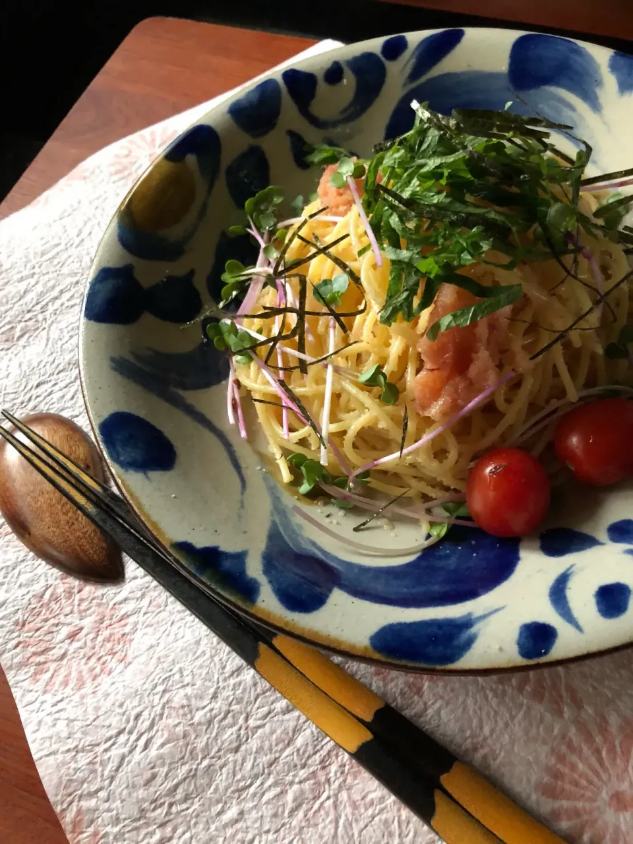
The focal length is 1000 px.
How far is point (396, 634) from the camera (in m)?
0.292
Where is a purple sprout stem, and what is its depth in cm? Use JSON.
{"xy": [365, 221], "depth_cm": 35.0}
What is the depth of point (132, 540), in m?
0.353
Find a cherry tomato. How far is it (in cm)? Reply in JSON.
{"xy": [507, 492], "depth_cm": 31.5}
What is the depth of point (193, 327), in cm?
38.0
